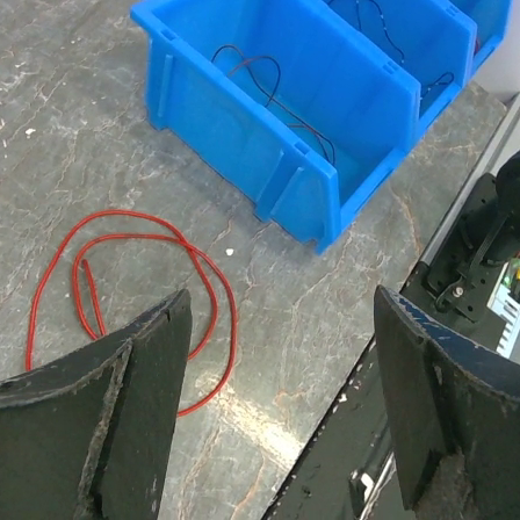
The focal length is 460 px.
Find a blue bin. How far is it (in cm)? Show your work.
Location: (339, 87)
Edges: (204, 159), (329, 11)
Apparent span = √((329 - 204)² + (159 - 11)²) = 194 px
Actual span ≈ 17.9 cm
Distance from the camera = focal length × actual span / apparent span = 460 × 17.9 / 194 = 42.4 cm
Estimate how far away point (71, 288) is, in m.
0.351
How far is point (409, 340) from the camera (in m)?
0.108
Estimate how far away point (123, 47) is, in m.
0.468
